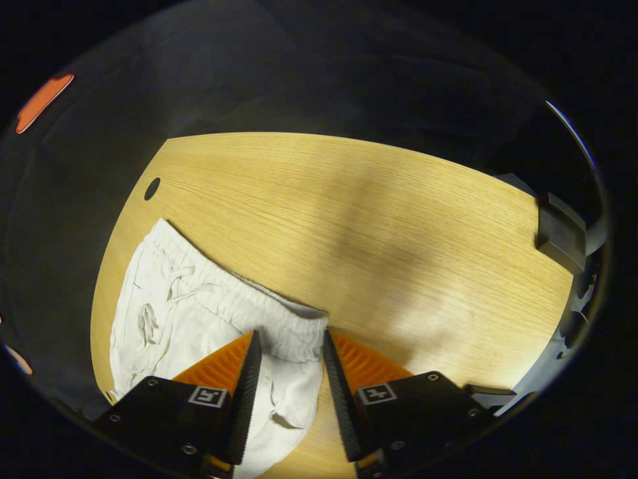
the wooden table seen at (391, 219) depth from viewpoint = 6.4 inches.
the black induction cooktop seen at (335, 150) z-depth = Not found.
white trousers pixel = (172, 313)
